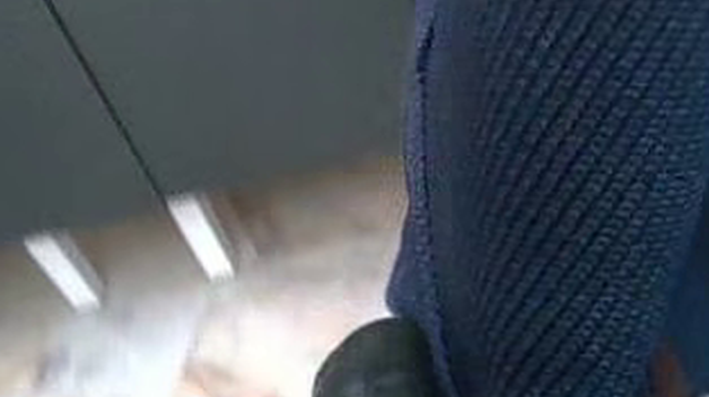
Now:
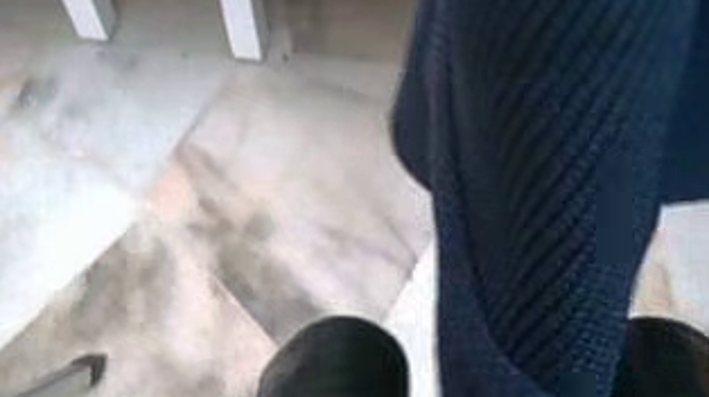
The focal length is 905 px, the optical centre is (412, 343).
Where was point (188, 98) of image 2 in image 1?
[181, 325]
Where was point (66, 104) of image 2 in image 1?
[80, 367]
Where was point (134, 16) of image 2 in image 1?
[117, 277]
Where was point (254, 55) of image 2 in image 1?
[226, 270]
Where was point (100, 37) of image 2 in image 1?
[93, 301]
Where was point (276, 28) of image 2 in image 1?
[239, 242]
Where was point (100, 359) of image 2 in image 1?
out of view
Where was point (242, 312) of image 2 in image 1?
out of view
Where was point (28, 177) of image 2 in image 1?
out of view
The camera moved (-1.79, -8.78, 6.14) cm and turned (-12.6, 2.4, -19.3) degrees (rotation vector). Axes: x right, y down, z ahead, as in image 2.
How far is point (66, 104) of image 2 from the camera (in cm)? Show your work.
Same point in image 1: (80, 367)
Lens distortion: small
With the camera's turn undone = (80, 367) rotated by (12.6, -2.4, 19.3) degrees = (71, 44)
Disparity in y = 44 - 104 = -60 px
Pixels from centre = 44 - 343 = -299 px
Depth = (focal length · move down - pixels from centre · move ahead) / disparity = (905 · (-8.78) - (-299) · 6.14) / (-60) = (-7945.9 - (-1835.86)) / (-60) = -6110.04 / (-60) = 101.8 cm
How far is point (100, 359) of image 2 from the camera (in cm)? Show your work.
Same point in image 1: out of view, so can't triangulate
Depth by eye ≈ 87.5 cm
